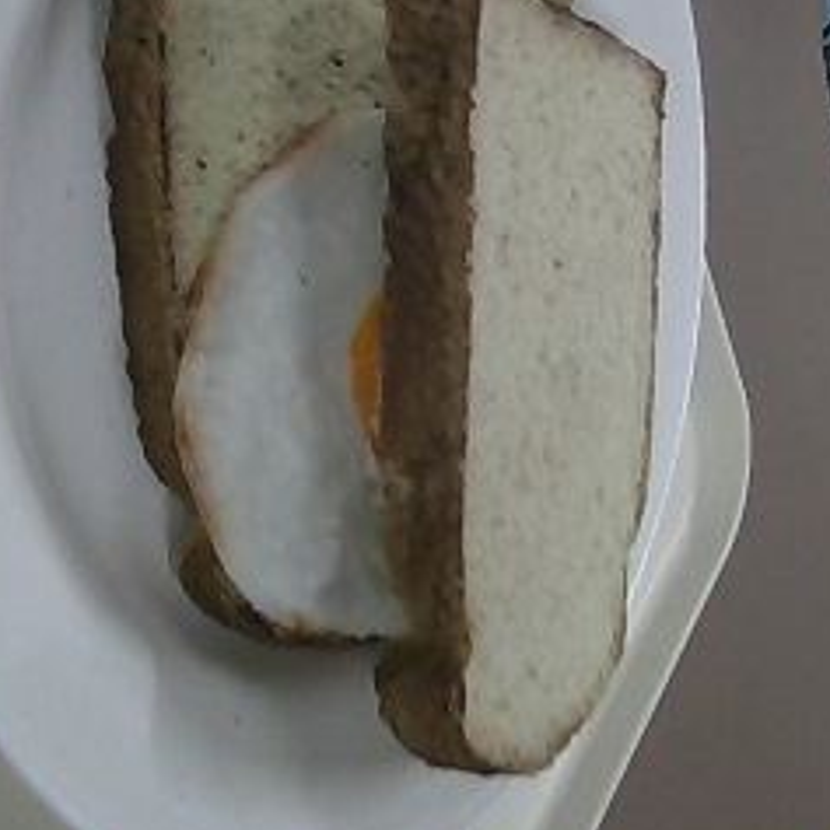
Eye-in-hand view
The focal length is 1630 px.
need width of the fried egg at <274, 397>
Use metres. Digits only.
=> 0.035
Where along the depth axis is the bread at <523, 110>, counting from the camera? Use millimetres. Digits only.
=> 268
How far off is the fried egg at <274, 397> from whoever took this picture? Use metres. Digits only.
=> 0.268
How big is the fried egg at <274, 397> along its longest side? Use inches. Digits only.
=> 3.1
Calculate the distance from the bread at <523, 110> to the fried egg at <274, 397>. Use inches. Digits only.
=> 2.5
